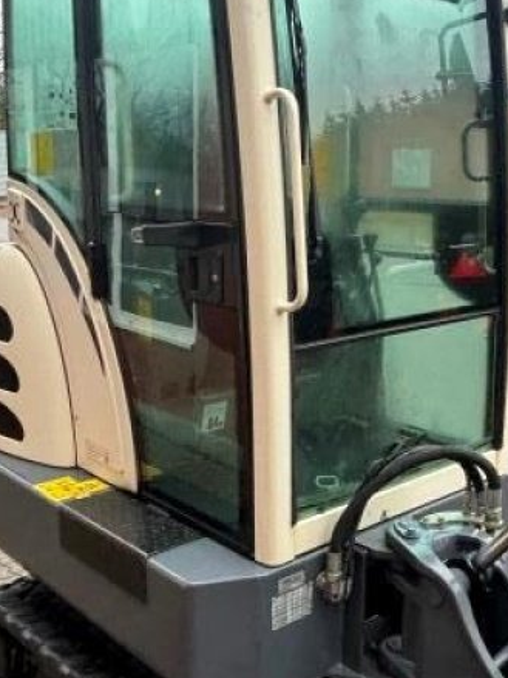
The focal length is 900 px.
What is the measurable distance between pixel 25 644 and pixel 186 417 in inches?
41.4

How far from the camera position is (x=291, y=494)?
2.13m

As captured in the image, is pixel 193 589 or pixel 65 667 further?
pixel 65 667

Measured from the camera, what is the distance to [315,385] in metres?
2.21

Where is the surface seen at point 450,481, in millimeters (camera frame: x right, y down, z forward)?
(575, 416, 2594)

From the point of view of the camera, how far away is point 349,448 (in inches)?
92.2

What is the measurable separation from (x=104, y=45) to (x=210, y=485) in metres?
1.17

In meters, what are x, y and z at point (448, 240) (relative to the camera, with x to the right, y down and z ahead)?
(0.54, -0.27, 2.51)

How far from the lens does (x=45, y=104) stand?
8.82ft

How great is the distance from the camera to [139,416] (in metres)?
2.54

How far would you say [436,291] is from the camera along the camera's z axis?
2.49 m

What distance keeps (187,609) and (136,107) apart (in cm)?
125

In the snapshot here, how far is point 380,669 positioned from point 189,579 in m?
0.61

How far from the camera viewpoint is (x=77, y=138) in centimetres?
251

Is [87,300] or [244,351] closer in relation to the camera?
[244,351]

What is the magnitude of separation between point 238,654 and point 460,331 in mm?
1111

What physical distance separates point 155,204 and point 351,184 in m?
0.50

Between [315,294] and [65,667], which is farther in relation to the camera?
[65,667]

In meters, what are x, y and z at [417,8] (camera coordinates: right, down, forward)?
(0.42, -0.83, 2.32)

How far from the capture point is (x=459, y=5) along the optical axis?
240 cm

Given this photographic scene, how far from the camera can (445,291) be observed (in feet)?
8.24
